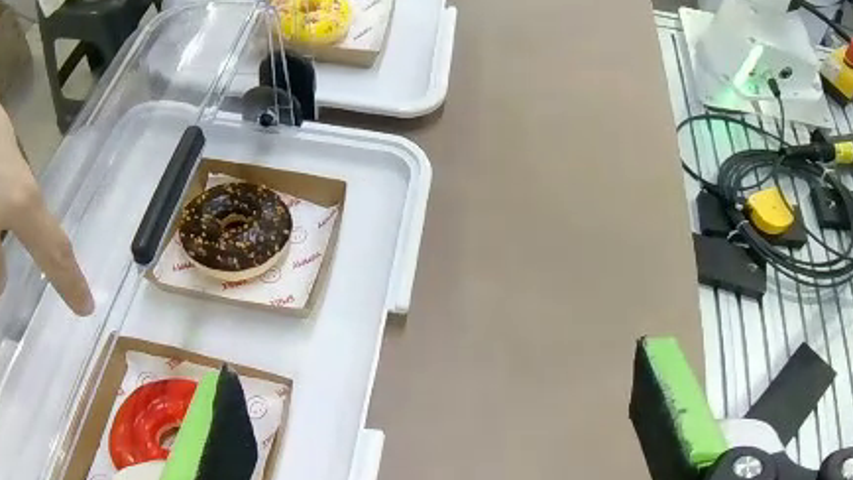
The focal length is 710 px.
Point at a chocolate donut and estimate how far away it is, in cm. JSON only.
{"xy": [236, 225], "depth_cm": 57.5}
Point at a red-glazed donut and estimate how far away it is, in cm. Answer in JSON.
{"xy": [154, 408], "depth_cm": 46.3}
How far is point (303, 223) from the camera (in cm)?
60.3
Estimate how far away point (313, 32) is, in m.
0.746
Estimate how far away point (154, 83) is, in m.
0.471
